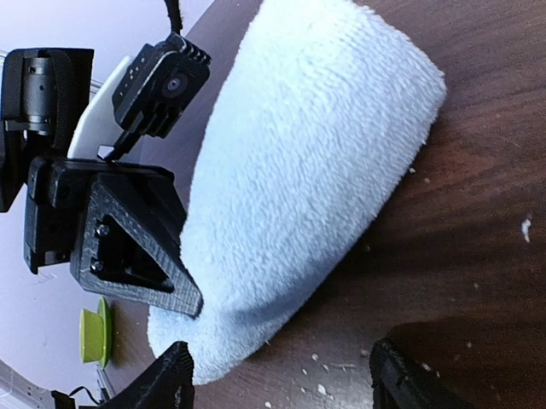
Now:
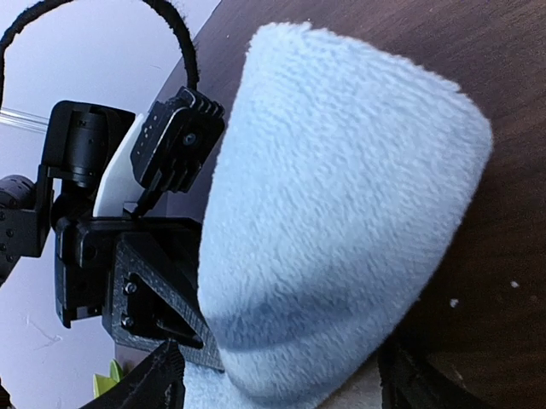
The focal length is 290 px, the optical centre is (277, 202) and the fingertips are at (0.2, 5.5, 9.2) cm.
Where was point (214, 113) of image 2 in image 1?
[202, 61]
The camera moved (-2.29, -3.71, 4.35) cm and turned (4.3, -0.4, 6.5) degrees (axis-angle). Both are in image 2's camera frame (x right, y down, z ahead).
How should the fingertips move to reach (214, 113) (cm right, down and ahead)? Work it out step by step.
Same point in image 1: (202, 61)
Lens distortion: too large to triangulate
Depth ≈ 14.1 cm
Right of the camera ≈ -3.2 cm
Down from the camera ≈ -4.6 cm
Offset = (right, down, depth) - fingertips = (-3.2, -4.6, 14.1) - (0.2, 5.5, 9.2) = (-3.4, -10.1, 4.9) cm
Between the fingers? no
